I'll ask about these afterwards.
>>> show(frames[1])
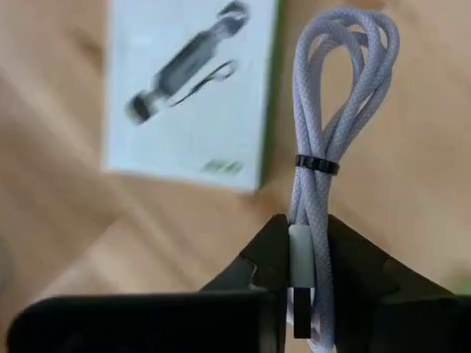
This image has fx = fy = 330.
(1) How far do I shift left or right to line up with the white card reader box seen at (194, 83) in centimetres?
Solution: 5 cm to the left.
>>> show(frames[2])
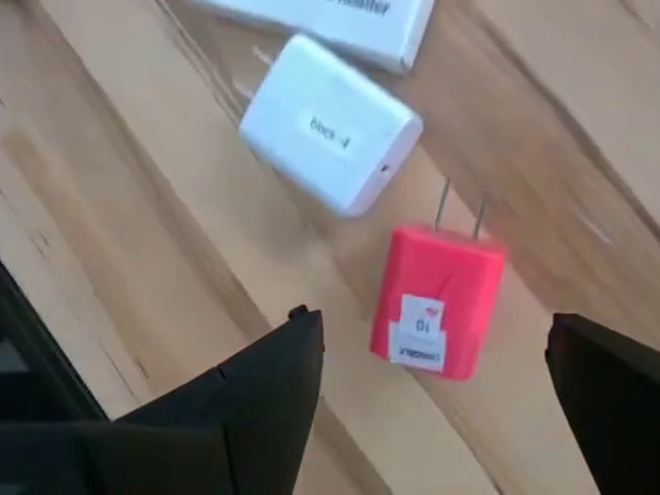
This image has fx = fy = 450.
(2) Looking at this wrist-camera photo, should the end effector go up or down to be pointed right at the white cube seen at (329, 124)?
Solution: Up.
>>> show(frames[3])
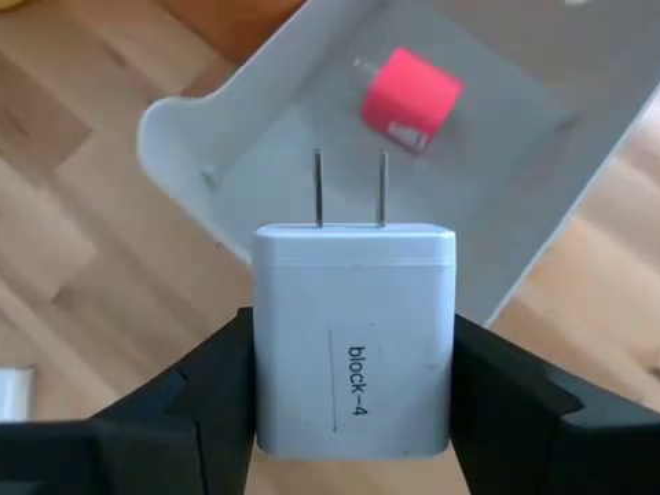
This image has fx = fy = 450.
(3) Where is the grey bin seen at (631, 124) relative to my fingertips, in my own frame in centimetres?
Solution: 11 cm to the right / 4 cm up / 7 cm forward.
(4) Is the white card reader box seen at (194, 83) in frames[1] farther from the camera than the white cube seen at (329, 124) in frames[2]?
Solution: Yep.
